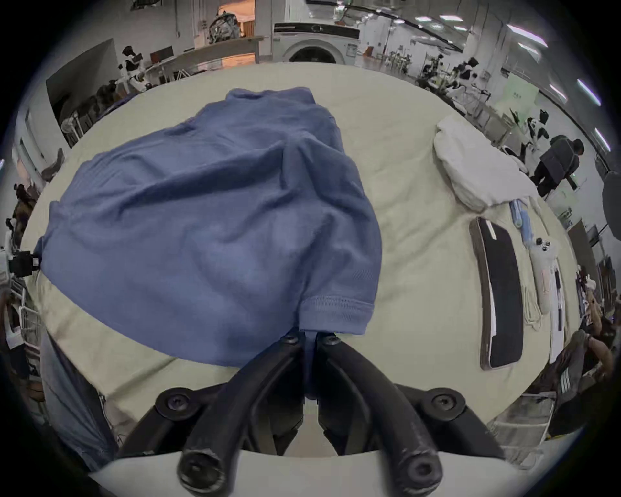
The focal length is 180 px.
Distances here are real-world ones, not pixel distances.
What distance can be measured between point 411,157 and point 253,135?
0.25 m

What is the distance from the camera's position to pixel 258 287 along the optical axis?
16.1 cm

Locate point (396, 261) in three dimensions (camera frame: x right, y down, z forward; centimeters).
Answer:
(6.5, 1.0, 12.9)

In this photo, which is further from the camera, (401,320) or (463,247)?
(463,247)

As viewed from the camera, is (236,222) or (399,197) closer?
(399,197)

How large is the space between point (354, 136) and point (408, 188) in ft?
0.33

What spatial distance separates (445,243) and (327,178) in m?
0.14

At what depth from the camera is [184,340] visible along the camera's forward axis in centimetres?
14.9

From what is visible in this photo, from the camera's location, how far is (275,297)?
0.524 ft

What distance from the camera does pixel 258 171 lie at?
0.740 feet

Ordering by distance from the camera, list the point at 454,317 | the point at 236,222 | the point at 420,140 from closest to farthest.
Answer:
the point at 454,317 → the point at 236,222 → the point at 420,140

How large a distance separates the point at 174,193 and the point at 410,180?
0.31m

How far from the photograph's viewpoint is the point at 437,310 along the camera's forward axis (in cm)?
11.2

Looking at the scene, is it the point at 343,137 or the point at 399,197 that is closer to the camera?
the point at 399,197

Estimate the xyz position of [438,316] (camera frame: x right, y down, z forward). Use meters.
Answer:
(0.097, 0.051, 0.111)

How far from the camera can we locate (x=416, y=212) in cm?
15.2

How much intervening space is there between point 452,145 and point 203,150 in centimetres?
39.6

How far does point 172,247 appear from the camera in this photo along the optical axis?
184 millimetres

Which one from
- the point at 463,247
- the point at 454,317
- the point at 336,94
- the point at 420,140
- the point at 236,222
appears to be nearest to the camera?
the point at 454,317

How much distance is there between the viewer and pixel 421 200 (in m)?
0.16

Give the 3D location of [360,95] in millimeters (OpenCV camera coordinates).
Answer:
(106, -323, 290)

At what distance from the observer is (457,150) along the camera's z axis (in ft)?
0.60

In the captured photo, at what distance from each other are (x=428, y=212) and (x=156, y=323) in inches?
12.39
